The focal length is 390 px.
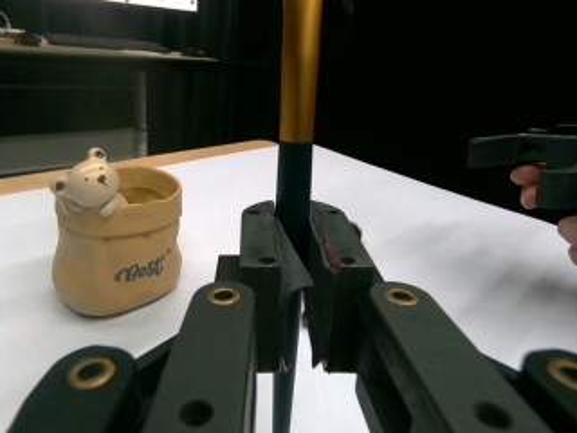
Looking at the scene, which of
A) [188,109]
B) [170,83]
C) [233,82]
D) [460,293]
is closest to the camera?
[460,293]

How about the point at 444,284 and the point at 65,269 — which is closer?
the point at 65,269

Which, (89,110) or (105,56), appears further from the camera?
(89,110)

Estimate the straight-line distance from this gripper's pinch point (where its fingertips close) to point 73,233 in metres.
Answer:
0.161

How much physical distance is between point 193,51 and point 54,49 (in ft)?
1.798

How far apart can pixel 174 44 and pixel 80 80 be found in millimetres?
689

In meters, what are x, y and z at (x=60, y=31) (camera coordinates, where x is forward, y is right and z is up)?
(1.633, -1.007, 0.819)

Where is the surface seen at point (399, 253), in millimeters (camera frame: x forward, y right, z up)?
(385, 105, -35)

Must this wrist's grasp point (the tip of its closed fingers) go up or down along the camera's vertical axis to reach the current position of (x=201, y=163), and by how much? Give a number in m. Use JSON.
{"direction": "up", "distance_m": 0.082}

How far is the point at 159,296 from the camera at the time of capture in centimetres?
26.1

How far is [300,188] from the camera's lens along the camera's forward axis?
0.275 feet

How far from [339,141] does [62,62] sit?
946mm

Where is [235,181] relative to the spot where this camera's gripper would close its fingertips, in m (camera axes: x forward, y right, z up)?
(0.384, -0.067, 0.053)

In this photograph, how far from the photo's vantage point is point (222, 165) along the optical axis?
54.5 centimetres

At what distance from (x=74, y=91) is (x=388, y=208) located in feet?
5.095

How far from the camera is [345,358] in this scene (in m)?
0.075

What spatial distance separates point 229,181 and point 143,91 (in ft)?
4.518

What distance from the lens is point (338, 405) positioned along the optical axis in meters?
0.214

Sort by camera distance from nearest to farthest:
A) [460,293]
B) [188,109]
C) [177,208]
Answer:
[177,208] < [460,293] < [188,109]

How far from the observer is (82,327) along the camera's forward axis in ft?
0.752

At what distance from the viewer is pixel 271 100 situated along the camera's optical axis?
157.3 cm

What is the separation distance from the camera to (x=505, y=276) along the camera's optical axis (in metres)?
0.377

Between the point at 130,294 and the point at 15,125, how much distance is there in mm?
1589

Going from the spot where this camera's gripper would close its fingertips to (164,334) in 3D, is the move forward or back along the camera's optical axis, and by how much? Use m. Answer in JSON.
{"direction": "forward", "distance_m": 0.122}

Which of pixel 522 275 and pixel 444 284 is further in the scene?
pixel 522 275

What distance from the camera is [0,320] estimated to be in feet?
0.729

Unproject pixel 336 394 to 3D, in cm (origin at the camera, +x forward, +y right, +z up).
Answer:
(22.0, 2.6, -9.9)
